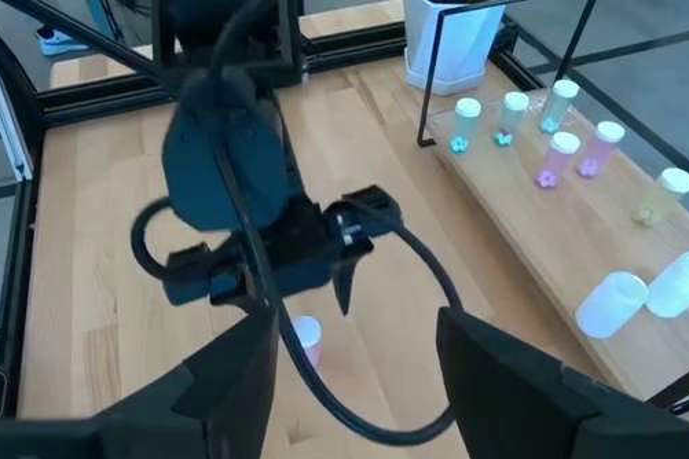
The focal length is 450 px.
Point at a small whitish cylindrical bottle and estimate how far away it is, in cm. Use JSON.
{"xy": [673, 186], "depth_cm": 42.1}
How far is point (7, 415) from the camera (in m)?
0.405
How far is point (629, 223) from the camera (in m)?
0.465
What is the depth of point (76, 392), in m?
0.425
